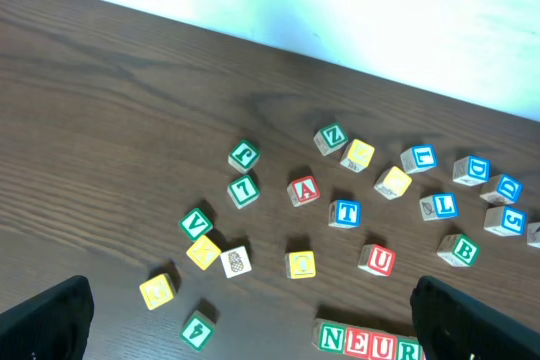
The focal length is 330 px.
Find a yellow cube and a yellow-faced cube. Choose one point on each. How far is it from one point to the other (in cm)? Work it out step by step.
Yellow cube: pixel (203, 251), depth ≈ 38.2 cm
Yellow-faced cube: pixel (157, 288), depth ≈ 36.8 cm
Difference across the image ≈ 6.4 cm
Depth difference = 38.2 − 36.8 = 1.4 cm
Total distance = √(difference across the image² + depth difference²) = √(6.4² + 1.4²) = 6.6 cm
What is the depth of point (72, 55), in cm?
46.3
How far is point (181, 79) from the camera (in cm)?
46.7
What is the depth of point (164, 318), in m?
0.389
